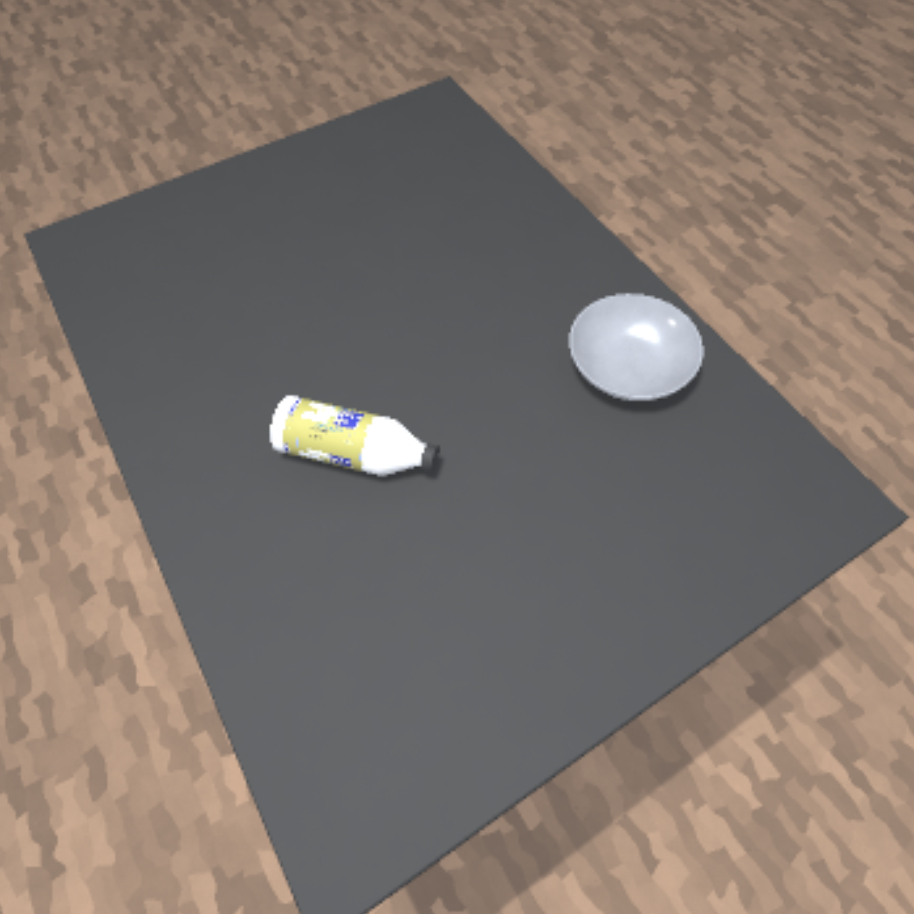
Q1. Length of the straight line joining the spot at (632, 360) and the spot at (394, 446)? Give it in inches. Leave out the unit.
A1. 13.2

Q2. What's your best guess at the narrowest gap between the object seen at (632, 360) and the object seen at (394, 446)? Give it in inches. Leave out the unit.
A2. 7.7

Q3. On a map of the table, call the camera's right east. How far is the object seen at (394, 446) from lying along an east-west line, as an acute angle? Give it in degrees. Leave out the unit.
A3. 17

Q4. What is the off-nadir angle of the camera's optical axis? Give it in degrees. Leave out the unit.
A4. 30

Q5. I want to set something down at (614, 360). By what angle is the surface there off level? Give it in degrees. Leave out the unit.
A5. 1

